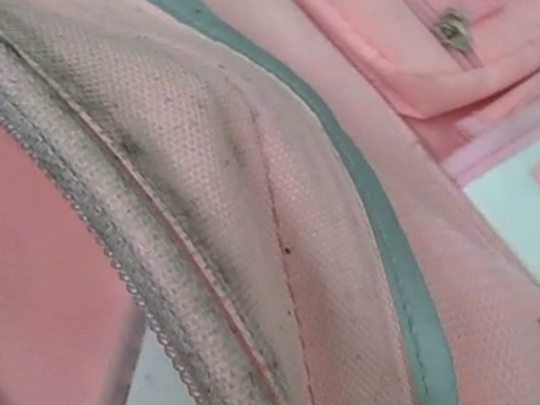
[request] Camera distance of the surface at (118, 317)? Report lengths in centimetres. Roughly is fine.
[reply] 17
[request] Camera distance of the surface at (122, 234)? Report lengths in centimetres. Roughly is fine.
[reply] 7
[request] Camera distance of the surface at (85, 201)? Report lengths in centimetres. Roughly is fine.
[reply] 8
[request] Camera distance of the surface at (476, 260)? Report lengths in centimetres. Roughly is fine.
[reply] 19
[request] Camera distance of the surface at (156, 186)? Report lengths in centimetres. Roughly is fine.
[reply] 8
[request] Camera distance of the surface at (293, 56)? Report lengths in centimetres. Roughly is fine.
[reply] 21
